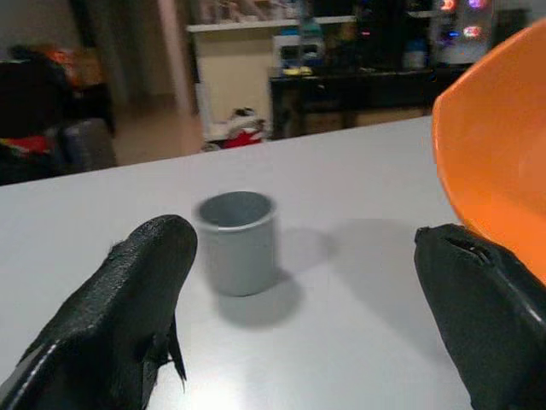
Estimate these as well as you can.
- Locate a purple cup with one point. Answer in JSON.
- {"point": null}
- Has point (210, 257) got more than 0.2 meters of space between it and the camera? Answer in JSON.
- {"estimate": true}
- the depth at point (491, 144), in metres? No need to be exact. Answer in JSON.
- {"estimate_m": 0.22}
